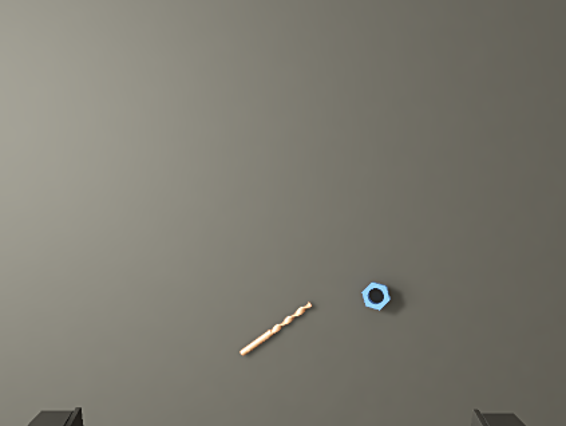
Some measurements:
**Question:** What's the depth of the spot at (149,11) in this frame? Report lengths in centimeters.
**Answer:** around 41.4 centimeters

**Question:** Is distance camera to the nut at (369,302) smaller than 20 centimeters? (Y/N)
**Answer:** N

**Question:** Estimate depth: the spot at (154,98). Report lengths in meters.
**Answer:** around 0.408 meters

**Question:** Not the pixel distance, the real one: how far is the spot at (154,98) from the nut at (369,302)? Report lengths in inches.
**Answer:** around 9.0 inches

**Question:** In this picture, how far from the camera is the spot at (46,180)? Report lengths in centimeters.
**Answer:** around 43.1 centimeters

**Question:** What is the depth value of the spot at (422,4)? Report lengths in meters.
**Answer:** around 0.356 meters

